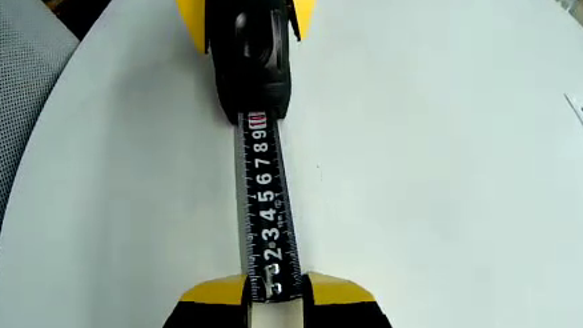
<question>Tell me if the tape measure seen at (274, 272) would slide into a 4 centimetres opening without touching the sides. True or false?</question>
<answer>True</answer>
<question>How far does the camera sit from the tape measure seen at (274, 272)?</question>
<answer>4.4 inches</answer>
